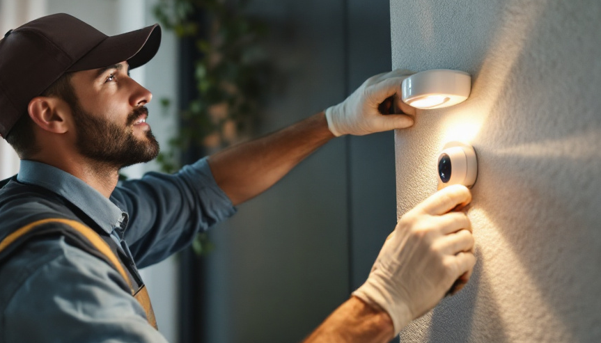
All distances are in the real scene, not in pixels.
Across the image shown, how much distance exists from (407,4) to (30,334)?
70 cm

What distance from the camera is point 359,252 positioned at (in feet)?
4.43

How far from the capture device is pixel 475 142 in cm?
83

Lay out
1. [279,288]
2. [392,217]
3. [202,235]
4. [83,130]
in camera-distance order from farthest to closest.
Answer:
[202,235] → [279,288] → [392,217] → [83,130]

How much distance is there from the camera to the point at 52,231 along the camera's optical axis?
760 mm

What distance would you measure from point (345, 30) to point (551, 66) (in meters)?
0.76

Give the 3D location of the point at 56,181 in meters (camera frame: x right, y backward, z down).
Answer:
(-0.41, -1.02, 0.02)

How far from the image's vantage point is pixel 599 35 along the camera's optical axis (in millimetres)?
654

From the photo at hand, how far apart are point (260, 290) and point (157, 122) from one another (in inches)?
37.2

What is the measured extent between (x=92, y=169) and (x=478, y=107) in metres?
0.64

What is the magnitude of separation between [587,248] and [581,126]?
13 cm

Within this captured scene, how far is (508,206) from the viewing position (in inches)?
30.4

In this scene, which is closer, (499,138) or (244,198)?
(499,138)

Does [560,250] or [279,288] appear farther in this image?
[279,288]

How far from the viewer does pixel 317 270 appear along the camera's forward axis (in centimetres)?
151

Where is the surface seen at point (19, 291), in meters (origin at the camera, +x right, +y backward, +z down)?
(-0.33, -0.72, 0.14)

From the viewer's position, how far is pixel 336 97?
1.44 metres

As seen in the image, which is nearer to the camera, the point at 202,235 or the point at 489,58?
the point at 489,58

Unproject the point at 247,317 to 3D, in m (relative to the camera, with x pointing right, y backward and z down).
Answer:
(-0.16, -1.88, 0.44)

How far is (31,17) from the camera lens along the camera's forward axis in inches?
130

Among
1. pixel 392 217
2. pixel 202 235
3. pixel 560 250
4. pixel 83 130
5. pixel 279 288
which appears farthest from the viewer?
pixel 202 235

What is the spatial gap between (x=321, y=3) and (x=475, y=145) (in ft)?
2.67

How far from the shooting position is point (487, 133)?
2.64 ft
